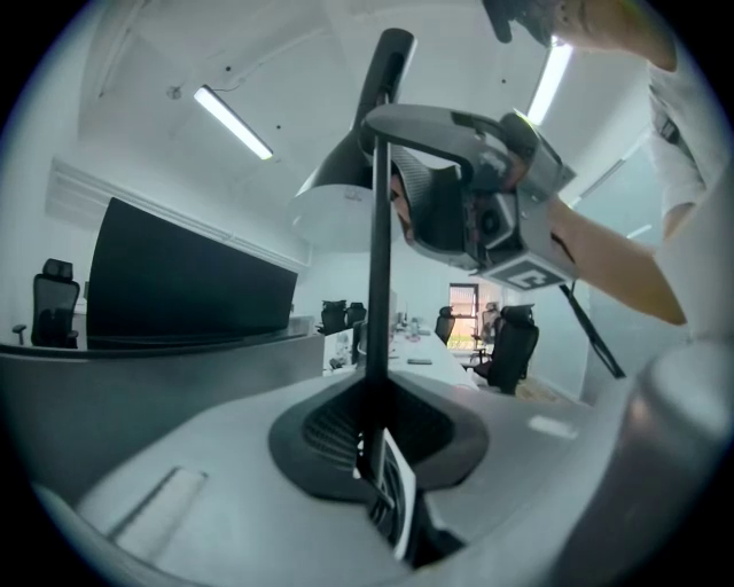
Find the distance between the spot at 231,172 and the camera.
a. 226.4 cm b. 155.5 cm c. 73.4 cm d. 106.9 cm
a
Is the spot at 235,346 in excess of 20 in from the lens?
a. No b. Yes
a
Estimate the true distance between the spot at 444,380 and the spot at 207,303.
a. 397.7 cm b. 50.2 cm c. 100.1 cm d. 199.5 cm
c
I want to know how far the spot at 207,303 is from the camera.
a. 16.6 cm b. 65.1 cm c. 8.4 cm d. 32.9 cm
d
